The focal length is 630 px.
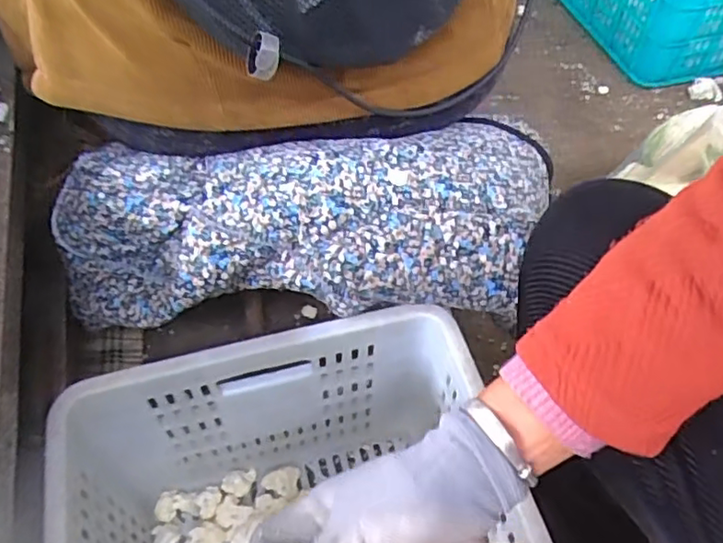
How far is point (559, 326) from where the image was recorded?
1.040ft

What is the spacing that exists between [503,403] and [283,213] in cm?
24.1

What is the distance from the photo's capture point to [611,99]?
115.0 cm

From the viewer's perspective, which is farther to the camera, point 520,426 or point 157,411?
point 157,411

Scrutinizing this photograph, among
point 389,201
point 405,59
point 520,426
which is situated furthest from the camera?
point 389,201

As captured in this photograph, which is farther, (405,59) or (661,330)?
(405,59)

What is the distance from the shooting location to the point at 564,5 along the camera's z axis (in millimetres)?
1352

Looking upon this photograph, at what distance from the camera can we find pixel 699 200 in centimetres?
29.8

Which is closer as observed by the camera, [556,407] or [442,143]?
[556,407]

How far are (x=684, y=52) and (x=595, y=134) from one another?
0.814 ft

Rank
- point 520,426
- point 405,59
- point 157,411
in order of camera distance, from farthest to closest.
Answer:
1. point 157,411
2. point 405,59
3. point 520,426

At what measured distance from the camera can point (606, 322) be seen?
0.975 feet

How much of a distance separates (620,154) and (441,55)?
0.704 metres

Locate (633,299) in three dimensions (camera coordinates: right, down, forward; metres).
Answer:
(0.127, 0.013, 0.293)

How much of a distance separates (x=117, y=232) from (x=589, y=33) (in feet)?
3.629

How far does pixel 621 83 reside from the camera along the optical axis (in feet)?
3.880

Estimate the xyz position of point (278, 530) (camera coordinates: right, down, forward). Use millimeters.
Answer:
(-46, 142, 344)

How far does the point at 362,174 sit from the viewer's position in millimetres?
499

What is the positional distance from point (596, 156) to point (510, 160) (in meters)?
0.576

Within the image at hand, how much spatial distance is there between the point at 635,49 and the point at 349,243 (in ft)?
3.060

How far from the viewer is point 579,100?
116.4cm

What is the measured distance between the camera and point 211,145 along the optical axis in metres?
0.541

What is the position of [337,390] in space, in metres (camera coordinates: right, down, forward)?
(-0.025, 0.123, 0.647)
